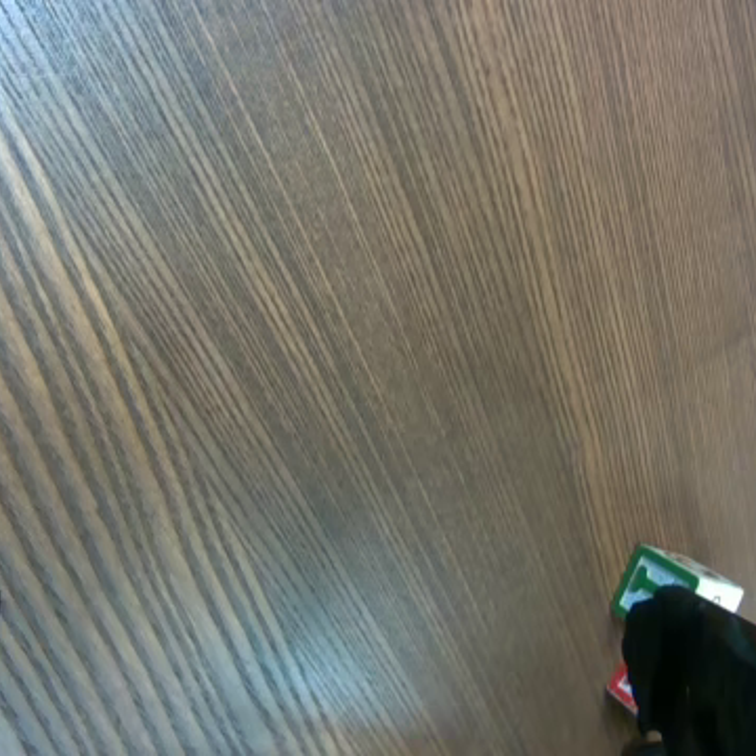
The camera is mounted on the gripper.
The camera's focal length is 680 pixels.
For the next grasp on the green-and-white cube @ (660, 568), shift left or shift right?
right
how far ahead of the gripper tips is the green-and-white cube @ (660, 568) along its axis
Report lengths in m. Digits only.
0.14
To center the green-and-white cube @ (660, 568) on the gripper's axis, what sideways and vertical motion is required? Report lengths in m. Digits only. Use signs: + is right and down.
0.13, 0.11
